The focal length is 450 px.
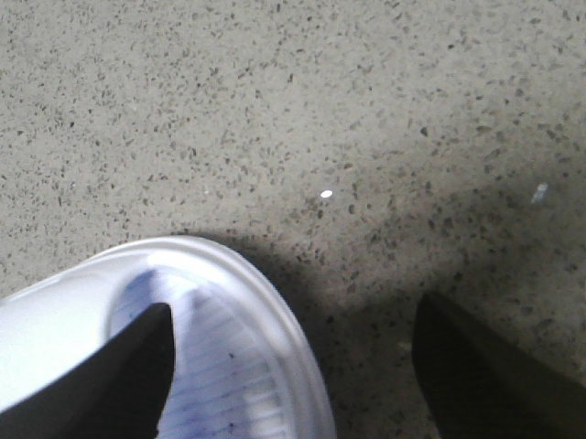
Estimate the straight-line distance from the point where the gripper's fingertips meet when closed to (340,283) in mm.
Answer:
27

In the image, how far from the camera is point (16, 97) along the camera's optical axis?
8.50 inches

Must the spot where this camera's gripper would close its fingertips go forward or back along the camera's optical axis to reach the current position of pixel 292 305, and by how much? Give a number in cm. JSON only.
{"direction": "forward", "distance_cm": 2.5}

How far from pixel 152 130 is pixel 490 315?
139mm

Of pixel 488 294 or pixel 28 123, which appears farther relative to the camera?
pixel 28 123

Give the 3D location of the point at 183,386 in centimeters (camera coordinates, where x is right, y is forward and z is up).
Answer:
(-3.2, 12.9, -5.1)

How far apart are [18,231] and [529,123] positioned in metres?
0.199

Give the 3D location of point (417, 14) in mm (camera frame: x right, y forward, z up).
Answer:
(41, 152, 66)

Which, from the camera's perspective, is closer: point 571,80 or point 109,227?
point 571,80

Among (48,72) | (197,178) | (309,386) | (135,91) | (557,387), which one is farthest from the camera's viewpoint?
(48,72)

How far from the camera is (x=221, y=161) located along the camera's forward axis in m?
0.166

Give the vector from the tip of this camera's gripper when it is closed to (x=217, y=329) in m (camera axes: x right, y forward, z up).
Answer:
(-0.023, 0.010, -0.002)

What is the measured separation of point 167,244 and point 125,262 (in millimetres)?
13

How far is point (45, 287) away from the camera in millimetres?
138

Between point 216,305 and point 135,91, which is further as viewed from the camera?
point 135,91

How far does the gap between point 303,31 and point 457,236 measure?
0.093m

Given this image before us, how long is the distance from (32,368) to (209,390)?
0.047 meters

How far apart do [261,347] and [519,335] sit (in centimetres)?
6.8

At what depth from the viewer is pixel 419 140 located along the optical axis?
0.141 m

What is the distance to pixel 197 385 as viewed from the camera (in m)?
0.128

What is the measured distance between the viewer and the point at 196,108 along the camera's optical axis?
0.176 meters

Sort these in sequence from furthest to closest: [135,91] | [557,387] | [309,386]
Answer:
[135,91]
[309,386]
[557,387]

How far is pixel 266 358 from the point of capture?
11.7 cm

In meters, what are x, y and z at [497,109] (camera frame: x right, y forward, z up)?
(0.060, 0.135, 0.030)

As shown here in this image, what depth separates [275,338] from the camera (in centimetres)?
11.5

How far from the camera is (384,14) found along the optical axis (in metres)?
0.157

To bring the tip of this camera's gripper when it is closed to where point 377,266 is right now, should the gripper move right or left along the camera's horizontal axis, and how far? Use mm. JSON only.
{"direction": "right", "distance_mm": 24}
